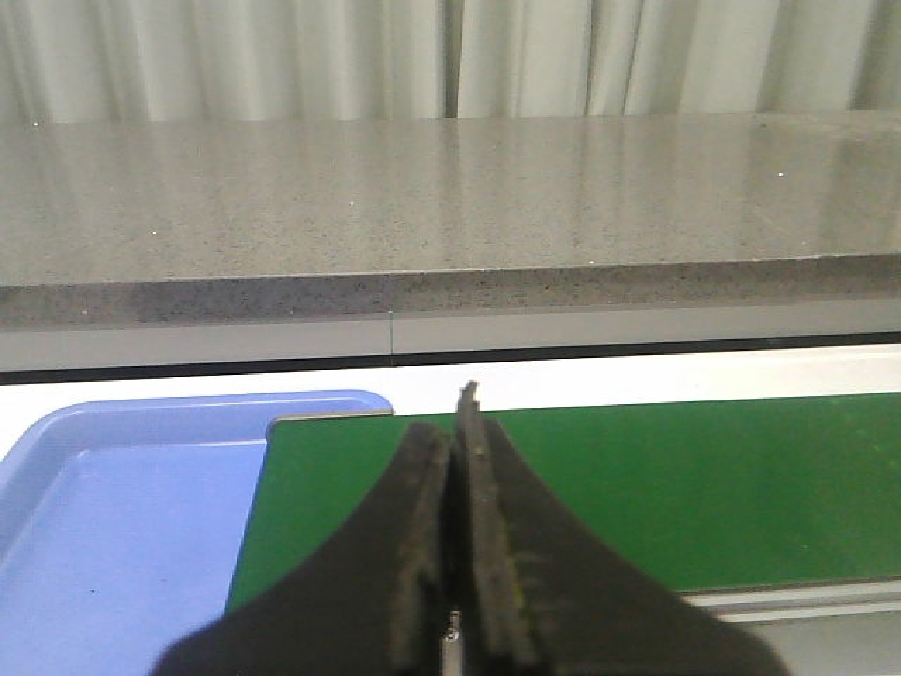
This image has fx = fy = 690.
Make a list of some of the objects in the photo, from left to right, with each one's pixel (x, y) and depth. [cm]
blue plastic tray: [123, 523]; 45.0 cm
green board: [713, 495]; 37.4 cm

